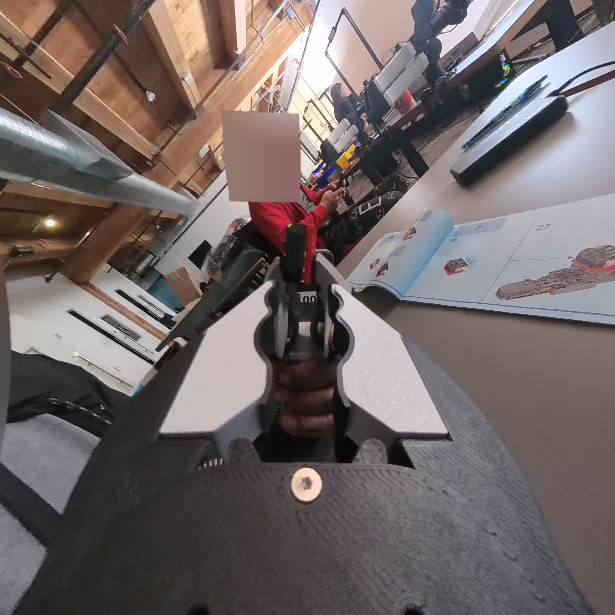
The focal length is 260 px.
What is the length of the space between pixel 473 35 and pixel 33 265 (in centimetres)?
620.3

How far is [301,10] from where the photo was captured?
4696 millimetres

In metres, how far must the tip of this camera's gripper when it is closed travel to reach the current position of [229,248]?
1.604

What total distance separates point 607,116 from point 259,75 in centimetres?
633.7

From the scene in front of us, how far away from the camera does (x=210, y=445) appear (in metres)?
0.062

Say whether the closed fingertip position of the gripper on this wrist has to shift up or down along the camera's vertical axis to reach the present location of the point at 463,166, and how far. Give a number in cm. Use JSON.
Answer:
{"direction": "up", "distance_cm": 19.8}

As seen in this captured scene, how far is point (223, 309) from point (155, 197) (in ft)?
9.732

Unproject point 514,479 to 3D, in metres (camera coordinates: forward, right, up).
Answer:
(0.056, 0.045, -0.037)

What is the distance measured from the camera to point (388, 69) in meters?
1.002

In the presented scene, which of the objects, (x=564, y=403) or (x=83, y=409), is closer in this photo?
(x=564, y=403)

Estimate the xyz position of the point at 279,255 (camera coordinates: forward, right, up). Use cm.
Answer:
(146.4, -15.7, 29.7)

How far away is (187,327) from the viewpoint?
1.857 m

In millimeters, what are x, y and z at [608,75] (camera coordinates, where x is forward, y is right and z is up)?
(312, 364, 280)

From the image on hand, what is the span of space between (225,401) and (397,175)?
5.209 ft

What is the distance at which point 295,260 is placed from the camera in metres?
0.143

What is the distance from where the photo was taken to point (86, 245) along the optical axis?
459.4 centimetres

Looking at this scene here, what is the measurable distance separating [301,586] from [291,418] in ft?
0.598

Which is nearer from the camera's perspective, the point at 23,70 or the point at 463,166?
the point at 463,166

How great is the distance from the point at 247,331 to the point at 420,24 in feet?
4.710

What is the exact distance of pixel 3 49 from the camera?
1.866 meters

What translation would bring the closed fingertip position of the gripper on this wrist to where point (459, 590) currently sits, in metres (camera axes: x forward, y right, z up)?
(-0.114, 0.025, -0.058)

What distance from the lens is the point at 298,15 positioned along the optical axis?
15.407ft

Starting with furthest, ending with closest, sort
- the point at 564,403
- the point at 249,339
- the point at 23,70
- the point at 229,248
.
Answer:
the point at 23,70, the point at 229,248, the point at 564,403, the point at 249,339

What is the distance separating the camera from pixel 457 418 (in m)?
0.068

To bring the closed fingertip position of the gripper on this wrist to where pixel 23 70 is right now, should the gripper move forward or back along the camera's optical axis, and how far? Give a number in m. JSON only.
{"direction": "forward", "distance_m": 2.133}

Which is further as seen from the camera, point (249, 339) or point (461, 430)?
point (249, 339)

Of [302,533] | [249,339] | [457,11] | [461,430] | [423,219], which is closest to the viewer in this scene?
[302,533]
